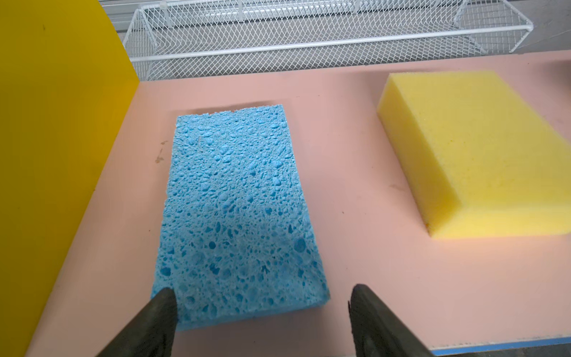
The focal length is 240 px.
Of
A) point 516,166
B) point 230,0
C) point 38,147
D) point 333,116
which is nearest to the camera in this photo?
point 38,147

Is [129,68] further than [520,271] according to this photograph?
Yes

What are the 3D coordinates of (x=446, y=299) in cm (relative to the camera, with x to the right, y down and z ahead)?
(7.1, 5.0, 11.8)

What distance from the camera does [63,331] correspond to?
0.331 feet

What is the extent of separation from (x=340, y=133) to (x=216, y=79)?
0.387 feet

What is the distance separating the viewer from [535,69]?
0.726 ft

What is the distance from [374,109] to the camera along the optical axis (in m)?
0.189

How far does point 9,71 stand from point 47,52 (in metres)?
0.026

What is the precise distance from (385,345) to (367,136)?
0.125 m

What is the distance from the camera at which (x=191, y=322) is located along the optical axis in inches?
3.73

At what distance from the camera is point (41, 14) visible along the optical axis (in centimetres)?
10.8

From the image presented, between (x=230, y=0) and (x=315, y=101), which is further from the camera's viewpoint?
(x=230, y=0)

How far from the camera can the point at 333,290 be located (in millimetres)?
118

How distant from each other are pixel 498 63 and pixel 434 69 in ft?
0.192

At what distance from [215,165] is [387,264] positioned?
0.102m

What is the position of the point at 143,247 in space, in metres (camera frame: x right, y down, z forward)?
(-0.076, 0.034, 0.124)

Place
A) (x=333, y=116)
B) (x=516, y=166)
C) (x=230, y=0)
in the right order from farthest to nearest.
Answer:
(x=230, y=0), (x=333, y=116), (x=516, y=166)

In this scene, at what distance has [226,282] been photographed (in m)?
0.102

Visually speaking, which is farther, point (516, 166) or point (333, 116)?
point (333, 116)

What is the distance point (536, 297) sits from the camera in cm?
12.1

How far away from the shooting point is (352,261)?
4.95 inches

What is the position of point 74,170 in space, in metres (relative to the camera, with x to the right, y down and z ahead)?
(-0.119, -0.004, 0.126)

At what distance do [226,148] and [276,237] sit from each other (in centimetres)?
6.2
